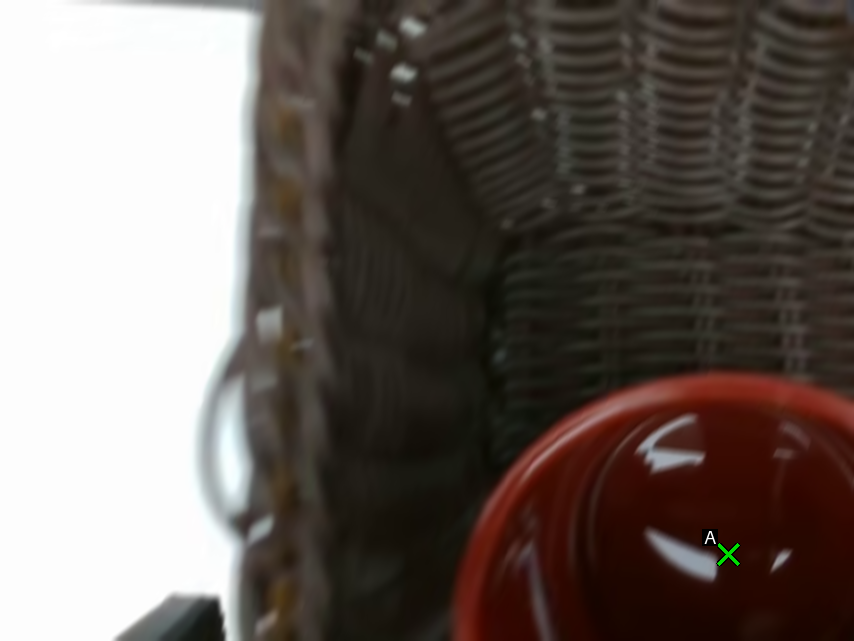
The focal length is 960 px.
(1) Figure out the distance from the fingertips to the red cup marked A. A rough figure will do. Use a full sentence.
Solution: The gap between the jaw tips and the red cup marked A is about 4 in.
